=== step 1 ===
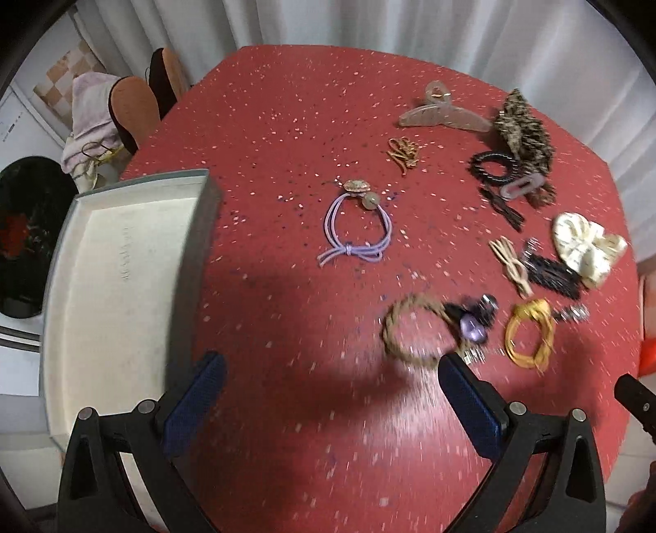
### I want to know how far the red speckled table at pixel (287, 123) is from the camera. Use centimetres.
about 22.1 cm

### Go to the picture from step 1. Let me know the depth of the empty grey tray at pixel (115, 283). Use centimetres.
about 17.2 cm

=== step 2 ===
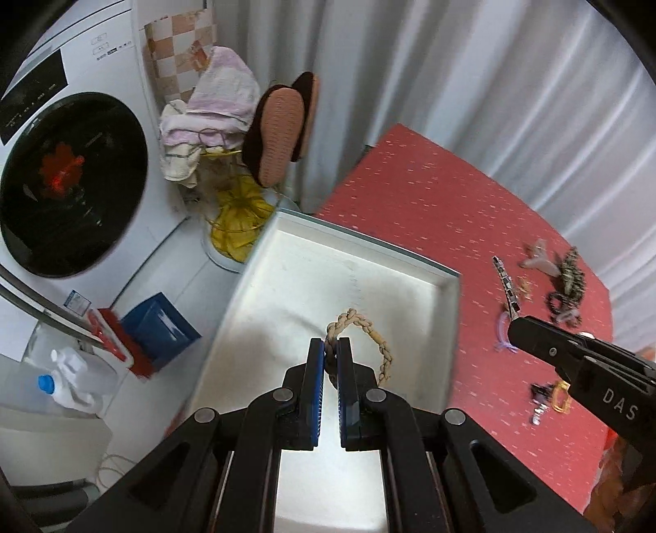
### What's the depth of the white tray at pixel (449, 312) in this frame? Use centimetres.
about 24.5 cm

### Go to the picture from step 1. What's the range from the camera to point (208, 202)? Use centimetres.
about 17.4 cm

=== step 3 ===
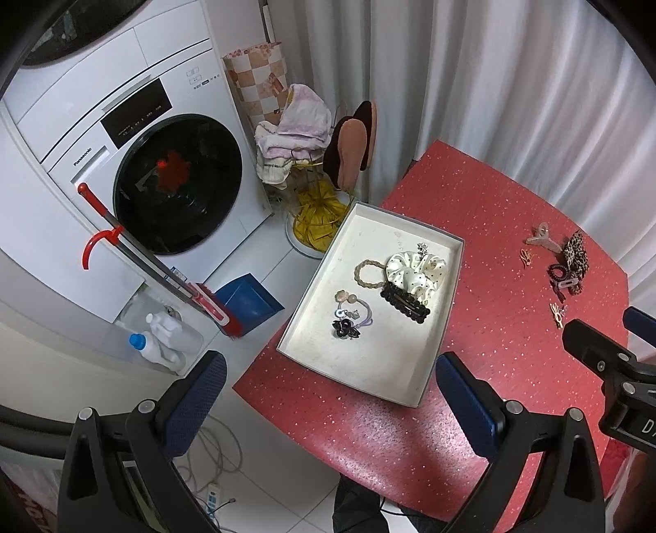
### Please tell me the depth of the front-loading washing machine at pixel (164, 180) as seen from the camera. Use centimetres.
about 60.9 cm

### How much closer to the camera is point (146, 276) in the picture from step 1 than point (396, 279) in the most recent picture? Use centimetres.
20.7 cm

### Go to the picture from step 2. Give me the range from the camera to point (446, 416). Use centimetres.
about 6.2 cm

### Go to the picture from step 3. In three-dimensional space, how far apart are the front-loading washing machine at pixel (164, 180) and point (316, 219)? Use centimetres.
about 67.7 cm

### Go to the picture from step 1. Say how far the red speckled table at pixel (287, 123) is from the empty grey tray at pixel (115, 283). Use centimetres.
about 23.1 cm

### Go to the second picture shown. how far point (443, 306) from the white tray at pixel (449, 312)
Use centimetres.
about 1.7 cm

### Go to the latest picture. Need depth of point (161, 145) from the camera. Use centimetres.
about 52.6 cm

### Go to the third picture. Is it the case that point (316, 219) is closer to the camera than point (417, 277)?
nope

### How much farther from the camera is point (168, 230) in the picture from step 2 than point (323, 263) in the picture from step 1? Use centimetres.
63.7 cm

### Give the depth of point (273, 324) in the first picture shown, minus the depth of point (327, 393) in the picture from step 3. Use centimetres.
-17.1 cm

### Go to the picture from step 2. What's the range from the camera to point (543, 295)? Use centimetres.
about 31.8 cm

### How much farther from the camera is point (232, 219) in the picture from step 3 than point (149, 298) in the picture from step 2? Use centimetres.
26.1 cm

